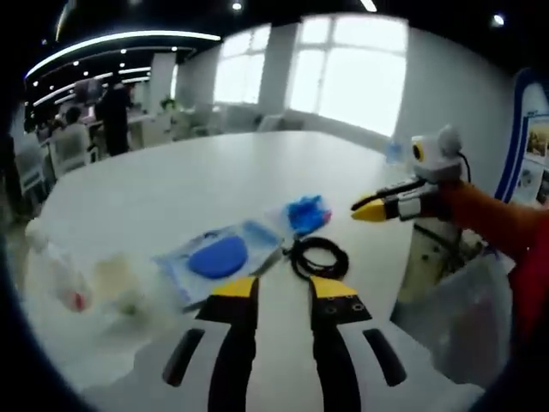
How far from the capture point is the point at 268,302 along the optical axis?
23.8 centimetres

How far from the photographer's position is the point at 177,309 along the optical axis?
0.632 feet

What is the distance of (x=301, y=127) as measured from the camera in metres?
2.658

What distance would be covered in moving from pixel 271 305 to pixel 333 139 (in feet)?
5.546

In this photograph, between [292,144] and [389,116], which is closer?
[292,144]

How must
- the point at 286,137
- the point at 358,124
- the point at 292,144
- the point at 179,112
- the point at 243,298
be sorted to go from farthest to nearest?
the point at 179,112 > the point at 358,124 > the point at 286,137 > the point at 292,144 > the point at 243,298

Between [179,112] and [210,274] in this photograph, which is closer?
[210,274]

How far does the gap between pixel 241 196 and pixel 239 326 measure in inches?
17.38

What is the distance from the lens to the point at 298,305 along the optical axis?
24.0cm

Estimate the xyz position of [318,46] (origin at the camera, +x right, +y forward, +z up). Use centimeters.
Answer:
(55.2, 196.0, 232.8)

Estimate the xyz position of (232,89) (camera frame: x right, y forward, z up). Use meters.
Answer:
(-1.097, 3.356, 2.460)

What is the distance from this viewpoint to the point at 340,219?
460 millimetres

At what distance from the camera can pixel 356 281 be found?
11.28 inches

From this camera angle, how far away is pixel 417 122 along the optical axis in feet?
5.008

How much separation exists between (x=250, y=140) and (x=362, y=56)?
6.746 feet

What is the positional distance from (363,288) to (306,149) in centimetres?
92.7

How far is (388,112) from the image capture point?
1767 mm

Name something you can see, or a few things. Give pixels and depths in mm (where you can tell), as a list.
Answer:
- black coiled cable (320,256)
- clear plastic bottle (58,269)
- round white table (214,176): 568 mm
- small bottle (392,152): 1241 mm
- small blue packet (303,213): 425 mm
